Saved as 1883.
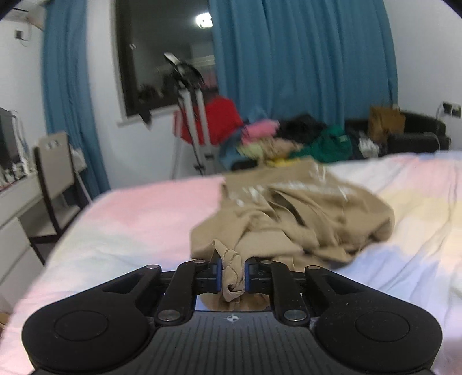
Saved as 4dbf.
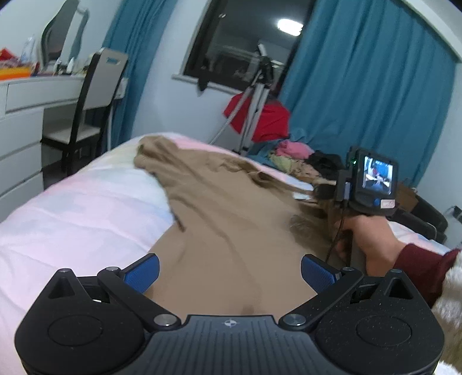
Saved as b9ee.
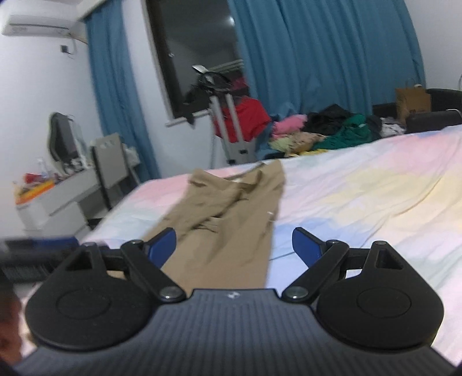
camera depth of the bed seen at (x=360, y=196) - 0.4 meters
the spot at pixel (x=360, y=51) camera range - 1.2 meters
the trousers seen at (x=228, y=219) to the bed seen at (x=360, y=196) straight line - 0.3 meters
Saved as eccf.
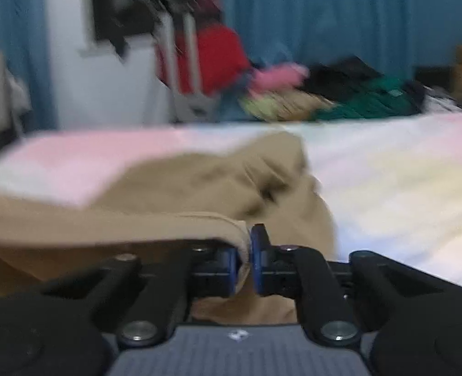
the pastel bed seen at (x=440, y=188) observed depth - 0.4 meters
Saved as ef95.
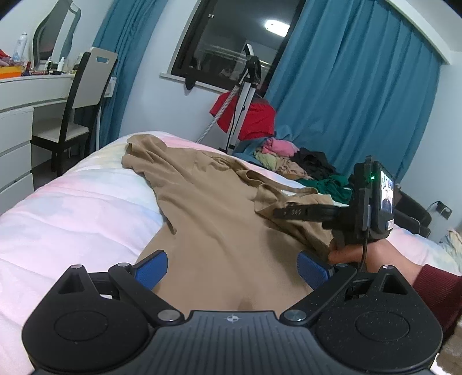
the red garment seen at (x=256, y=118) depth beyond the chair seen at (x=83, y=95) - 0.4 meters
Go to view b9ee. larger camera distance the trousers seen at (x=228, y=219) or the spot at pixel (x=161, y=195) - the spot at pixel (x=161, y=195)
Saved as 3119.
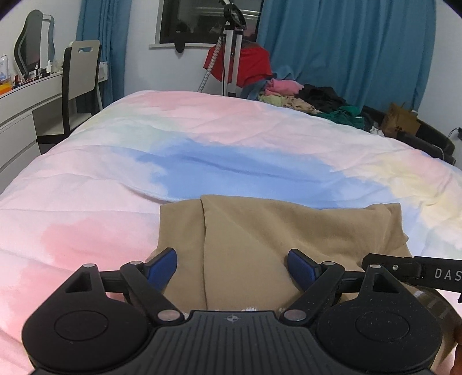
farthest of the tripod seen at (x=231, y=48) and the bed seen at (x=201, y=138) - the tripod
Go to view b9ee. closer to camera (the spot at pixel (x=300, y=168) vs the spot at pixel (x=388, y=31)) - the spot at pixel (x=300, y=168)
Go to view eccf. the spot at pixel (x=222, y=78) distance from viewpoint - 1.3 meters
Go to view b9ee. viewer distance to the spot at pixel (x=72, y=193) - 1.1 meters
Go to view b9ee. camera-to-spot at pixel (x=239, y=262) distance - 0.3 meters
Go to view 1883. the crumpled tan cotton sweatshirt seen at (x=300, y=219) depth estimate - 0.2 meters
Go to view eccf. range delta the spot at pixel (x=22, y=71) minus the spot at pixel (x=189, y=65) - 0.3 meters
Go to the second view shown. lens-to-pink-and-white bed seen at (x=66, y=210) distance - 0.2 meters
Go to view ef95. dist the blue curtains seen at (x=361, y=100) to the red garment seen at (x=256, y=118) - 1.0 meters
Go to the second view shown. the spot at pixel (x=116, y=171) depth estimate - 0.4 meters
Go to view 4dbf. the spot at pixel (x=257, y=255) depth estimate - 0.3 meters
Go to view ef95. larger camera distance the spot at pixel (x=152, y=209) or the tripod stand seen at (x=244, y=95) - the tripod stand seen at (x=244, y=95)
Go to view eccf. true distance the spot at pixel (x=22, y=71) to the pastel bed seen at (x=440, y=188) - 2.0 meters
